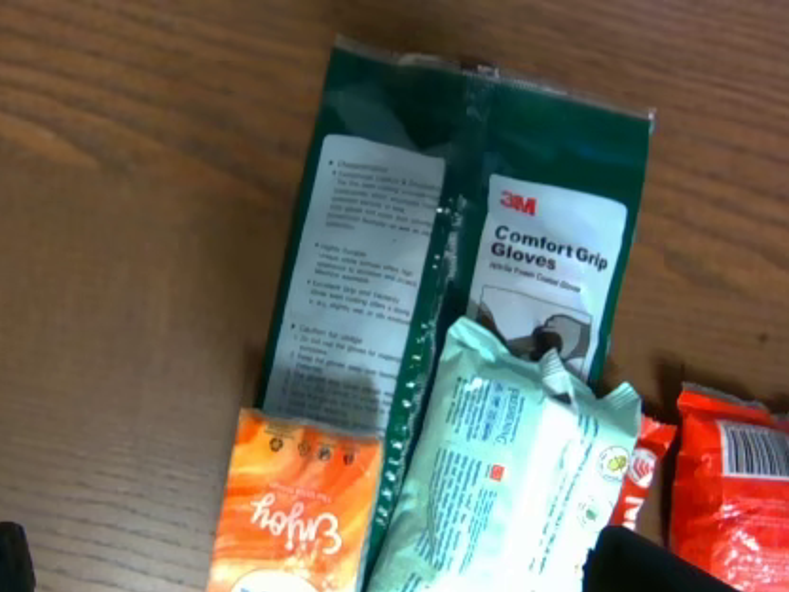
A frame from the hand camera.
Prompt: Which side of the orange tissue packet at x=293, y=528, right or left, should a spoon go if it must sit between the orange tissue packet at x=293, y=528 and the pale green wipes packet at x=524, y=444 in the picture? Format: JSON
Response: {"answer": "right"}

Prompt: In image pixel coordinates, with x growing rightward, does the pale green wipes packet at x=524, y=444 have a larger x value than the orange tissue packet at x=293, y=528? Format: JSON
Response: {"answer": "yes"}

